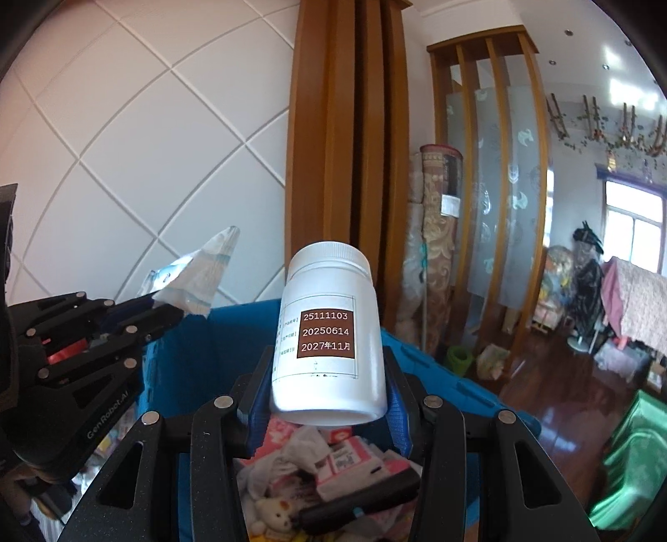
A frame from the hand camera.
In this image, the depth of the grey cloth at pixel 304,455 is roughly 0.280 meters.
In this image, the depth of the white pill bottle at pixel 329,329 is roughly 0.096 meters.
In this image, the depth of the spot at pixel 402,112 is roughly 0.831 meters.
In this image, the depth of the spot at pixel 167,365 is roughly 0.357 meters.
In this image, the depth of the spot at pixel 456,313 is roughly 1.337 meters.
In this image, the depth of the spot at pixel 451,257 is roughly 1.117 meters.
